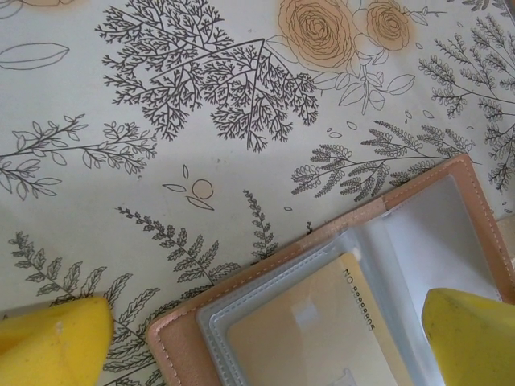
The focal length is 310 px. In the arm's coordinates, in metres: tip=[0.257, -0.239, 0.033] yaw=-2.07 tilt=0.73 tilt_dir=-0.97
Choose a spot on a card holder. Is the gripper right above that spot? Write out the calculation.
Card holder: pixel (265, 269)
Spot straight below the gripper: (256, 304)
Offset right in the picture ≈ 0.005 m
Offset up in the picture ≈ 0.010 m
Picture right, in the arm's axes = (cos(yaw), sin(yaw)) = (cos(-2.07), sin(-2.07)) = (-0.479, -0.878)
Picture up, in the arm's axes = (-sin(yaw), cos(yaw)) = (0.878, -0.479)
Move = offset right × picture right + offset up × picture up = 0.005 × (-0.479, -0.878) + 0.010 × (0.878, -0.479) = (0.006, -0.009) m
Goal = tip + move = (0.257, -0.239) + (0.006, -0.009) = (0.263, -0.248) m
Distance to move = √(0.006² + (-0.009)²) = 0.011 m
Lined up (within 0.02 m)? 0.011 < 0.02, so yes
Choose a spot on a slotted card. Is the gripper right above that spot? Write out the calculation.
Slotted card: pixel (314, 329)
Spot straight below the gripper: (256, 304)
Offset right in the picture ≈ 0.021 m
Offset up in the picture ≈ -0.009 m
Picture right, in the arm's axes = (cos(yaw), sin(yaw)) = (cos(-2.07), sin(-2.07)) = (-0.479, -0.878)
Picture up, in the arm's axes = (-sin(yaw), cos(yaw)) = (0.878, -0.479)
Move = offset right × picture right + offset up × picture up = 0.021 × (-0.479, -0.878) + (-0.009) × (0.878, -0.479) = (-0.018, -0.014) m
Goal = tip + move = (0.257, -0.239) + (-0.018, -0.014) = (0.239, -0.253) m
Distance to move = √((-0.018)² + (-0.014)²) = 0.023 m
Lined up (within 0.02 m)? 0.023 ≥ 0.02, so no
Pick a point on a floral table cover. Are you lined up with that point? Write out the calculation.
Floral table cover: pixel (162, 162)
Spot straight below the gripper: (256, 304)
Offset right in the picture ≈ -0.031 m
Offset up in the picture ≈ 0.048 m
Picture right, in the arm's axes = (cos(yaw), sin(yaw)) = (cos(-2.07), sin(-2.07)) = (-0.479, -0.878)
Picture up, in the arm's axes = (-sin(yaw), cos(yaw)) = (0.878, -0.479)
Move = offset right × picture right + offset up × picture up = -0.031 × (-0.479, -0.878) + 0.048 × (0.878, -0.479) = (0.057, 0.004) m
Goal = tip + move = (0.257, -0.239) + (0.057, 0.004) = (0.314, -0.235) m
Distance to move = √(0.057² + 0.004²) = 0.057 m
Lined up (within 0.02 m)? 0.057 ≥ 0.02, so no
